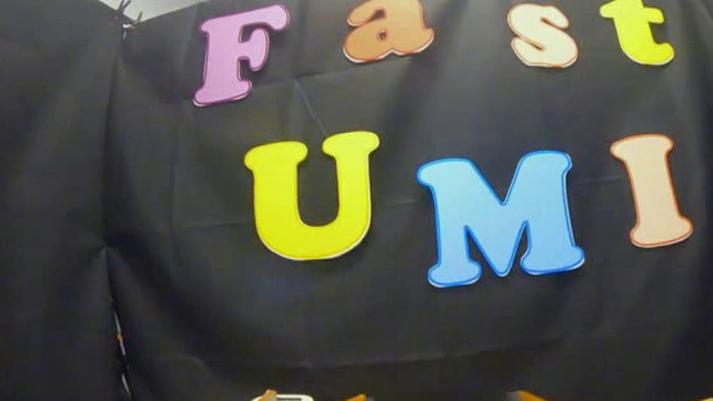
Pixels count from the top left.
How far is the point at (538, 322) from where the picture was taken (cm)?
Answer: 79.1 centimeters.
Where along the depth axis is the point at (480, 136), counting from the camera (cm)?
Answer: 90.4 centimeters.
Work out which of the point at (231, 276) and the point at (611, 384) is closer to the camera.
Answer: The point at (611, 384).
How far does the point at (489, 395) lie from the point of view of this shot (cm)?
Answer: 78.1 centimeters.
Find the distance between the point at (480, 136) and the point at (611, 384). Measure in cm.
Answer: 71.5 centimeters.
